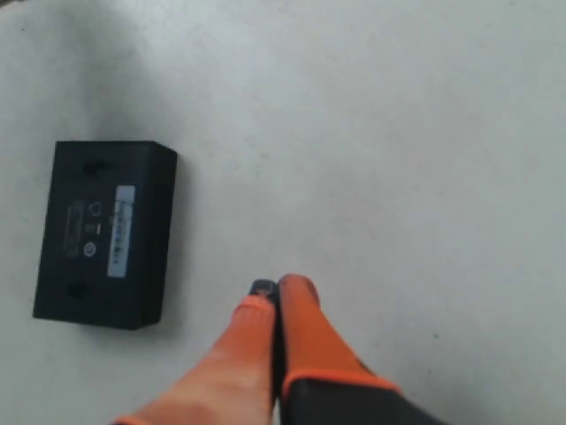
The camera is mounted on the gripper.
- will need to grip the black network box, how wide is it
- 6 centimetres
